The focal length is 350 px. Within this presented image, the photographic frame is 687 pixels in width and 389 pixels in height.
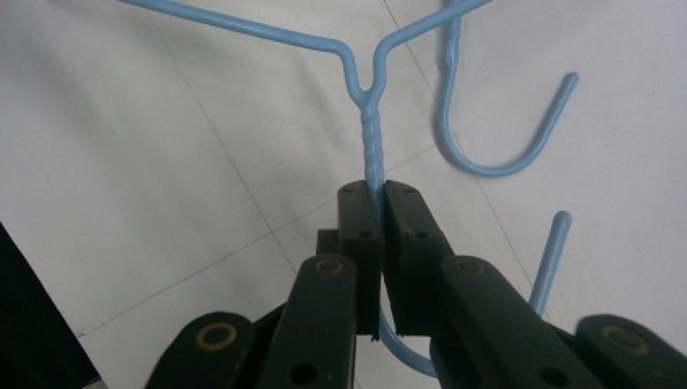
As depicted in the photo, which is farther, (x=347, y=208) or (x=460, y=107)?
(x=460, y=107)

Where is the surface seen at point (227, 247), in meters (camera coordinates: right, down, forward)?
(-0.052, 0.024, 0.161)

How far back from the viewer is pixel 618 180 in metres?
0.156

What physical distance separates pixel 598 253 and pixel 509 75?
0.091 metres

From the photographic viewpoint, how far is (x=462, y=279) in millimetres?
66

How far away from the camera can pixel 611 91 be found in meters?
0.152

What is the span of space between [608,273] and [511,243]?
0.155 feet

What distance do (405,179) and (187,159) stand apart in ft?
0.322

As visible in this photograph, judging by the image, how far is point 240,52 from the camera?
15.2cm

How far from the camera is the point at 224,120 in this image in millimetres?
155

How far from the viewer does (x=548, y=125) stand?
152mm

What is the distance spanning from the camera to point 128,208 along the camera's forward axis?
159mm

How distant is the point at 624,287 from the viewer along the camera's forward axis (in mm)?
161

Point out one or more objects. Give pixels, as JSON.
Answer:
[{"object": "hanger", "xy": [371, 135]}]

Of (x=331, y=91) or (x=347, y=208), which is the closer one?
(x=347, y=208)

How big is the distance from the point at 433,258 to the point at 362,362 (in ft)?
0.374

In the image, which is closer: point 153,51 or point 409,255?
point 409,255

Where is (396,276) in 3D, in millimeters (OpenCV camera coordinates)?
(12, 18, 78)
